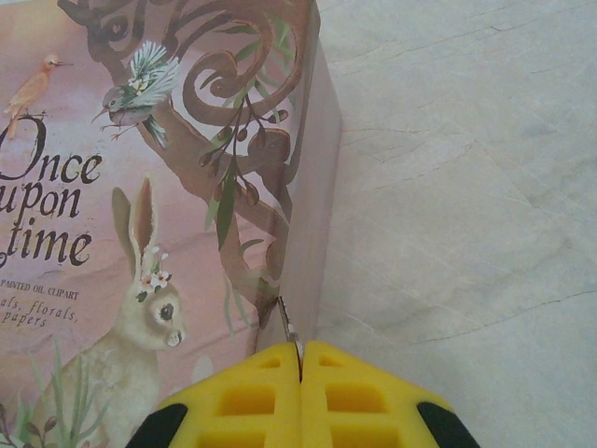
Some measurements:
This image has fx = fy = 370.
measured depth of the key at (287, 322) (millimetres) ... 113
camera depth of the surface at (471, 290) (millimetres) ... 163
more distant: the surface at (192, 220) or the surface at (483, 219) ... surface at (483, 219)
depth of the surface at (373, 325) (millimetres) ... 171
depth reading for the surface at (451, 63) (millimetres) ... 190
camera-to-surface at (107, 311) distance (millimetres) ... 113
